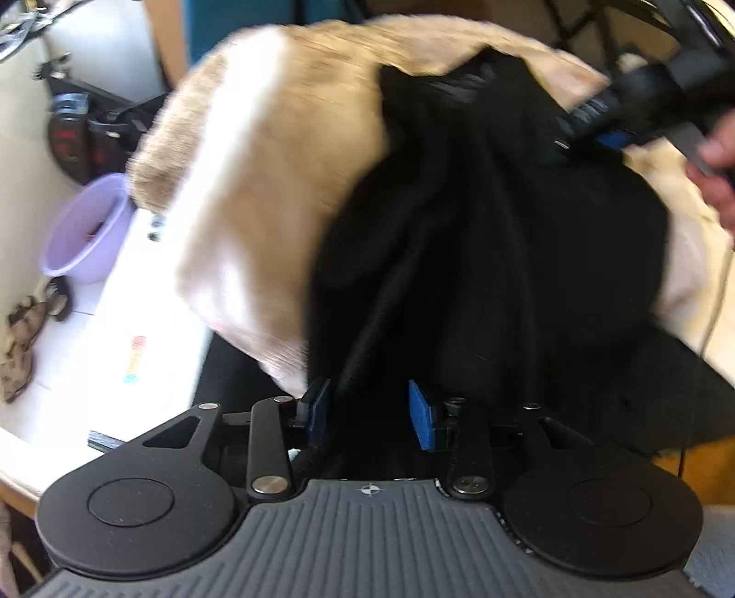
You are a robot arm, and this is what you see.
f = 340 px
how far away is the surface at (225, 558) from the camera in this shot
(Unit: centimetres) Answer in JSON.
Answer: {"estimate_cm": 4}
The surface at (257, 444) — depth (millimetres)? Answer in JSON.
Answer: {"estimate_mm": 75}
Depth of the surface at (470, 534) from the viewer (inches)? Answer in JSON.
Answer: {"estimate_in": 2}
